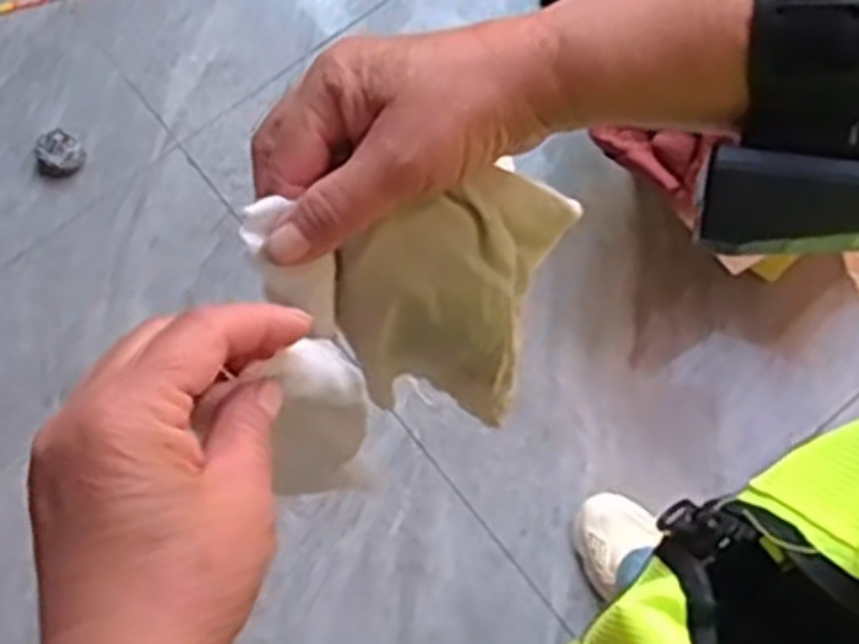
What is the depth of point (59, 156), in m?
1.41
